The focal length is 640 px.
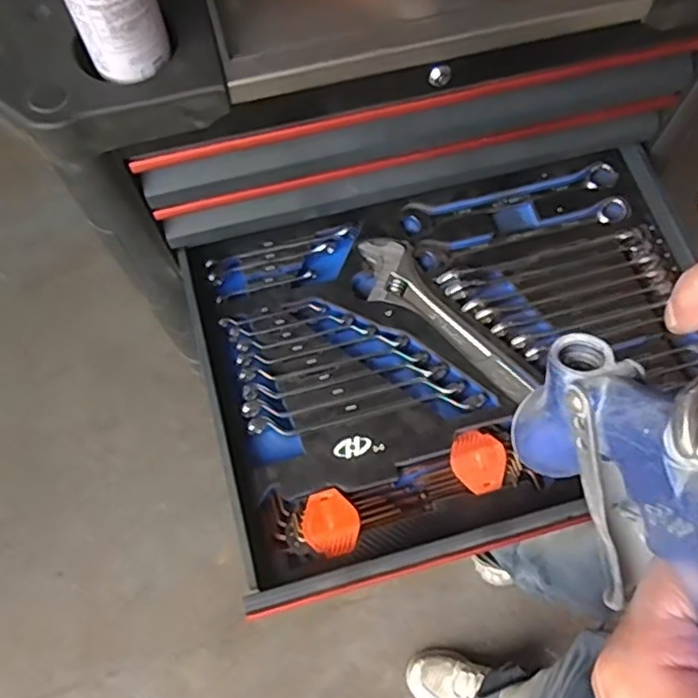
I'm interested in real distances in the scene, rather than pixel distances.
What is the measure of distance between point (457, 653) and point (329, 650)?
0.816 feet

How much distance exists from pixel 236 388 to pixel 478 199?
14.67 inches

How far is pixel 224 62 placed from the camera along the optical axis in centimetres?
52.8

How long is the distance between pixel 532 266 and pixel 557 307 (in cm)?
5.8

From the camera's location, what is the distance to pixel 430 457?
2.241ft

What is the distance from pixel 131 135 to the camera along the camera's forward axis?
53.8 centimetres

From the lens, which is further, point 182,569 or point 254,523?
point 182,569

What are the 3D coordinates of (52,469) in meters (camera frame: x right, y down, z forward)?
(-0.639, 0.260, 1.381)

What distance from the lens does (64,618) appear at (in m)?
1.301

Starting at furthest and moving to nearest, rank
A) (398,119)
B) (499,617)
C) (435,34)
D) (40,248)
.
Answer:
(40,248) > (499,617) > (398,119) > (435,34)

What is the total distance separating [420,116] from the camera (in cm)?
61.7

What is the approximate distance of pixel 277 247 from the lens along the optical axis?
76.4cm

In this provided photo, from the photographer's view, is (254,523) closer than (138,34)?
No

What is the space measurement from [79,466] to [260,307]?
85.7cm

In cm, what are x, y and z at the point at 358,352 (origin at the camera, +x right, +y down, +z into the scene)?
(1.1, 0.4, 72.4)

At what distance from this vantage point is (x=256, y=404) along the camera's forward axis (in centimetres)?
69.7

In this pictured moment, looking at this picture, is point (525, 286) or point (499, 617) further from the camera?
point (499, 617)

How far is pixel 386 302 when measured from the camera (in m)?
0.743

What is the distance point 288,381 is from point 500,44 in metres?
0.390

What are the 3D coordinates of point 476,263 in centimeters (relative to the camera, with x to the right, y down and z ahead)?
(15.0, -10.0, 75.6)

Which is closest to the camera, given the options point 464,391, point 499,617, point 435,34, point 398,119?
point 435,34

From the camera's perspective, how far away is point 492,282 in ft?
2.459

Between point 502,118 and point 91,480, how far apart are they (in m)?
1.141
